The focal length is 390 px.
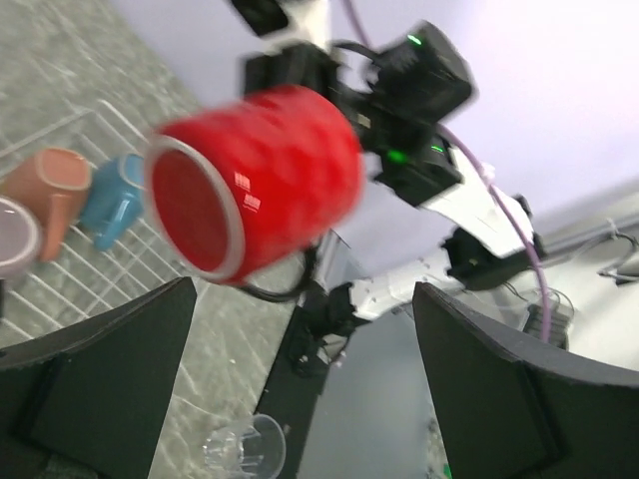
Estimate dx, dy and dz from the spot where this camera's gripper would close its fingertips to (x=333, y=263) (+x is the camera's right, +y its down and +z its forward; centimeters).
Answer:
(4.5, 3.6, 81.2)

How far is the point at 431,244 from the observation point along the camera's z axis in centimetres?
97.5

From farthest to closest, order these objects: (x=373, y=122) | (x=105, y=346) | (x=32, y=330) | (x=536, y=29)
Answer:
(x=536, y=29), (x=32, y=330), (x=373, y=122), (x=105, y=346)

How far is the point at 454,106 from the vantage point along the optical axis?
0.322m

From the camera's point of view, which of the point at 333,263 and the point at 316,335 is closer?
the point at 316,335

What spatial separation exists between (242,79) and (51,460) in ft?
0.849

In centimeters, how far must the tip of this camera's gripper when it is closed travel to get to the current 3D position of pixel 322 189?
5.7

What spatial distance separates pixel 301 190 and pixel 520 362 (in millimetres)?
122

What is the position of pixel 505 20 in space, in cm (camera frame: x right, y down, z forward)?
(31.4, -37.2, 64.8)

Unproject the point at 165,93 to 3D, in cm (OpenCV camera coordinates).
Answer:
(-30.1, -29.3, 76.4)

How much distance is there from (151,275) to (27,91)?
31.8cm

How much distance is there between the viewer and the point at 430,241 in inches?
38.16

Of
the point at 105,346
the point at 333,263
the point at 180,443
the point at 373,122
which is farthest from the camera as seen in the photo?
the point at 333,263

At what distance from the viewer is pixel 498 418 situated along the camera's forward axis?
7.8 cm

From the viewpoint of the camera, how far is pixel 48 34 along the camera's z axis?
61.9 centimetres

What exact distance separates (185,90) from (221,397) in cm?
60.7

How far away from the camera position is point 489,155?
0.800m

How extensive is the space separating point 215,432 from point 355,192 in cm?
50.4

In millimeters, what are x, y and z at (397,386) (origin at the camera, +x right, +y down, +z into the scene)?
(197, 357, 962)

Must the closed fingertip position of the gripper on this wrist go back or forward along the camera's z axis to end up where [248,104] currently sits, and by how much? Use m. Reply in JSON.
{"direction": "forward", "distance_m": 0.036}

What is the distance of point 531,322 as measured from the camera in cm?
77.6

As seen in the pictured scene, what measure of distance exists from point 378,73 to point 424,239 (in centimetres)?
70.3

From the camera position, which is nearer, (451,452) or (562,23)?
(451,452)

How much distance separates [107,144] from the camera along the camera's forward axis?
62.3cm

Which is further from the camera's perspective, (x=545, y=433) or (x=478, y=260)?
(x=478, y=260)

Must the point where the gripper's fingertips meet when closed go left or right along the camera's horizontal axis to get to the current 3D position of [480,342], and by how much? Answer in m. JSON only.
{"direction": "right", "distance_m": 0.042}

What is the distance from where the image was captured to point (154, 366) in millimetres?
114
